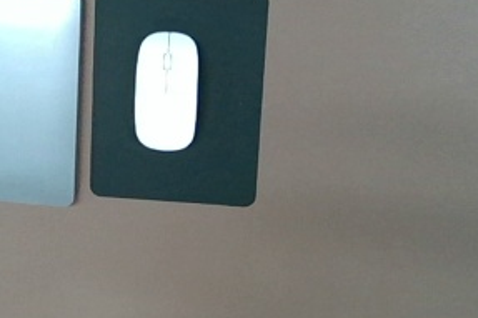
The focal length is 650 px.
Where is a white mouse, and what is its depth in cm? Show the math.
Location: (167, 67)
Edge pixels: (166, 32), (166, 150)
Span in pixels = 150 − 32 = 118 px
True span ≈ 11.3 cm
Depth = focal length × true span ÷ span in pixels = 650 × 11.3 ÷ 118 = 62.2 cm
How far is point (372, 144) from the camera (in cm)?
61.1
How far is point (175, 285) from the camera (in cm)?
65.3
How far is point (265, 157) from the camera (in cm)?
62.4
